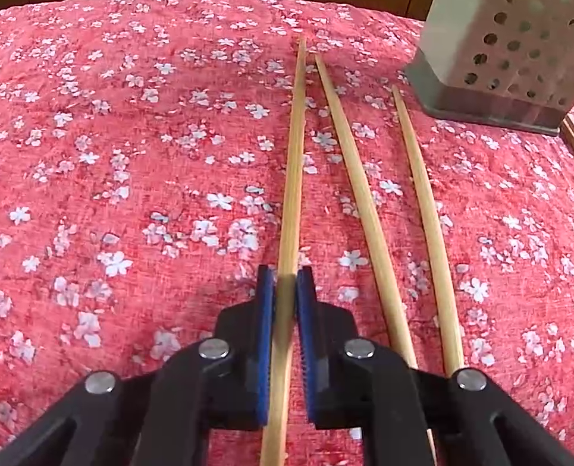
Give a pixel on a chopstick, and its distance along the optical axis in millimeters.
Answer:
(291, 172), 158 millimeters

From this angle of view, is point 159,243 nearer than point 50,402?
No

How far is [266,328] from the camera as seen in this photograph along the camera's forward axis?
92 millimetres

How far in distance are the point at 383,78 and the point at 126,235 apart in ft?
0.588

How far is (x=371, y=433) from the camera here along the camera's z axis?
59 mm

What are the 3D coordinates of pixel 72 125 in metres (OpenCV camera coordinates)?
(-0.112, -0.053, 0.161)

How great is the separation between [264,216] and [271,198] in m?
0.010

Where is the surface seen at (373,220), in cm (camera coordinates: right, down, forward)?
(3.5, -0.5, 14.6)

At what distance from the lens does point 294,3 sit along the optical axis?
0.862 ft

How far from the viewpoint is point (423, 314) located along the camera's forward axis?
0.131 metres

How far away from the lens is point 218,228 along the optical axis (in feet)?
0.461

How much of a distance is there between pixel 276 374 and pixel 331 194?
80 mm

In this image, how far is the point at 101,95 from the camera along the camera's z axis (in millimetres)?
175

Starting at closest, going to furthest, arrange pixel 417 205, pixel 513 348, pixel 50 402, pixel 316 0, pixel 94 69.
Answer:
pixel 50 402, pixel 513 348, pixel 417 205, pixel 94 69, pixel 316 0

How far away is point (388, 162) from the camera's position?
0.564ft

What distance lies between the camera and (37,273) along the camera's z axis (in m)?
0.118

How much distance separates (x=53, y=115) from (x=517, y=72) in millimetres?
269

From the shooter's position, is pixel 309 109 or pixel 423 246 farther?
pixel 309 109
